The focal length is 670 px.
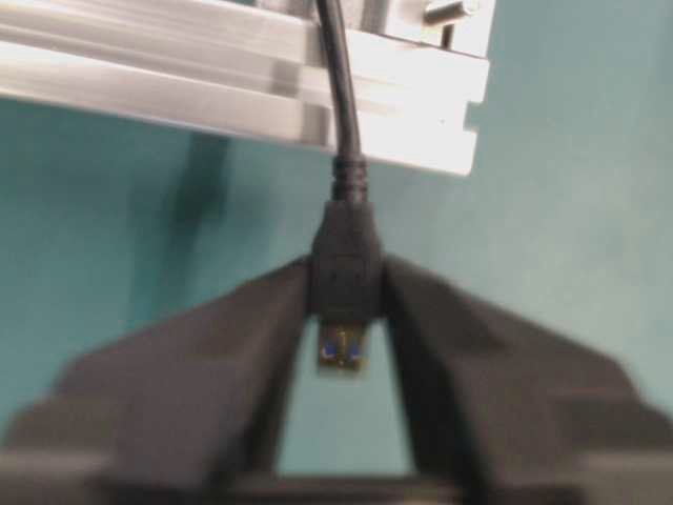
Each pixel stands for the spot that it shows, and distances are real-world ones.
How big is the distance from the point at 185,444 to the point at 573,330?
0.179 metres

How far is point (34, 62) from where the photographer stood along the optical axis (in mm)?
144

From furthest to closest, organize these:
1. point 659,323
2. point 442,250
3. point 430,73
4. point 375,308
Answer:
point 659,323 > point 442,250 > point 430,73 > point 375,308

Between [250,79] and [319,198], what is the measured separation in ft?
0.151

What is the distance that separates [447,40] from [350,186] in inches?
2.14

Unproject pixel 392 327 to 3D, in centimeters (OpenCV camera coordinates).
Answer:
(1.4, 1.7, 14.2)

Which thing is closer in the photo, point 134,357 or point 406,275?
point 134,357

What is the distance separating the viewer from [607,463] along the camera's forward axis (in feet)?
0.226

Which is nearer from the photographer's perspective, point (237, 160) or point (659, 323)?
point (237, 160)

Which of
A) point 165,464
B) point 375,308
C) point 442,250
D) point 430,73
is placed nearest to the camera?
point 165,464

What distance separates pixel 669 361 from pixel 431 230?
105 mm

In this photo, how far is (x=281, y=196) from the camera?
19.0 centimetres

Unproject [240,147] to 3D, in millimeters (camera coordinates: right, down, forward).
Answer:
(-23, -28, 185)

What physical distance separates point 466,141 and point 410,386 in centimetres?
7.4

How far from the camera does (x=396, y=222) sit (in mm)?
200

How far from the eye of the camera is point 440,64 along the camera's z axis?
167mm

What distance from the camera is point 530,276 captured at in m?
0.215

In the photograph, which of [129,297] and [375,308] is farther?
[129,297]

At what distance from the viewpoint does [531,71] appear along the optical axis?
0.204 metres

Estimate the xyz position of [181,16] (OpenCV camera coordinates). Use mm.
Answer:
(-32, -52, 150)

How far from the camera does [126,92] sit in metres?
0.149

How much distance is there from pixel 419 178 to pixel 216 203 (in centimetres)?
6.1

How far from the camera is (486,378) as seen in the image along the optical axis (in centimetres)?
8.8
